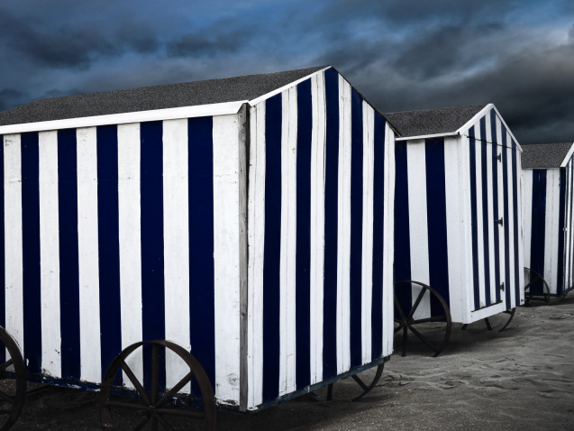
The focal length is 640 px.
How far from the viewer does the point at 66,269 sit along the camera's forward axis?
5.45 m

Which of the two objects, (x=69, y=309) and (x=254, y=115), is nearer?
(x=254, y=115)

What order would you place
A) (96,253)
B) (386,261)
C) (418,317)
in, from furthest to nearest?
(418,317) > (386,261) > (96,253)

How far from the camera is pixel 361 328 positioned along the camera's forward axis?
19.1 feet

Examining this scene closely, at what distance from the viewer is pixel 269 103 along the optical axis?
15.1 feet

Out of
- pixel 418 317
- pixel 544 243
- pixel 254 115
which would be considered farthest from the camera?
pixel 544 243

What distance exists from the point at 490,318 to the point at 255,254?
7520 millimetres

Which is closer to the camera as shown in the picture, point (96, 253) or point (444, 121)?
point (96, 253)

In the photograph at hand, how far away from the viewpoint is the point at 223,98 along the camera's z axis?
4936 mm

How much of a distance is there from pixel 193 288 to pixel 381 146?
7.82 ft

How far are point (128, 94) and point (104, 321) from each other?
87.7 inches

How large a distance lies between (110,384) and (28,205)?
1782 mm

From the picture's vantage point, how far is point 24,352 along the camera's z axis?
5756 mm

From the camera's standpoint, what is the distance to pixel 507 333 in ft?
29.7

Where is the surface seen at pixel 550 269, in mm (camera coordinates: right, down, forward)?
(5011, 1021, 11897)

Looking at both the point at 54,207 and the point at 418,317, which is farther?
the point at 418,317

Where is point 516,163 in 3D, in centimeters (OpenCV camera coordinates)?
(357, -80, 968)

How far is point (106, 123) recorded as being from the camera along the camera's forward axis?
4996 mm

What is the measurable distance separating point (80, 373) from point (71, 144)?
6.19 ft

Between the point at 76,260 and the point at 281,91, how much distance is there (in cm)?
224

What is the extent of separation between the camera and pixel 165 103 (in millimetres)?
5393

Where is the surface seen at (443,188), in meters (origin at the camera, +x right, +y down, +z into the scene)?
(2.05, -0.35, 8.20)

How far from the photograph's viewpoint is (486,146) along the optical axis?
8705mm
